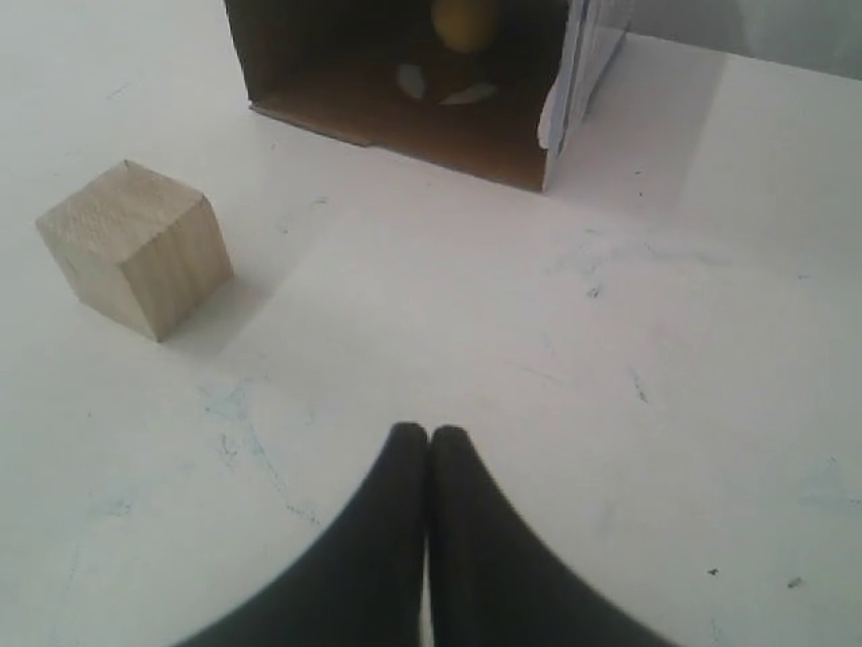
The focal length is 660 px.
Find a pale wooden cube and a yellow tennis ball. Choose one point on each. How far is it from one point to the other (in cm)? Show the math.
Pale wooden cube: pixel (136, 243), depth ≈ 33.2 cm
Yellow tennis ball: pixel (465, 23), depth ≈ 54.3 cm
Difference across the image ≈ 26.2 cm
Depth difference = 54.3 - 33.2 = 21.1 cm
Straight-line distance = sqrt(difference across the image^2 + depth difference^2) = sqrt(26.2^2 + 21.1^2) = 33.6 cm
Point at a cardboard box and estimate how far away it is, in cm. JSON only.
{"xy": [325, 64], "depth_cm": 55.4}
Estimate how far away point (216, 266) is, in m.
0.385
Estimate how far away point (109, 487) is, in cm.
31.3
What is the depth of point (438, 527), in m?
0.090
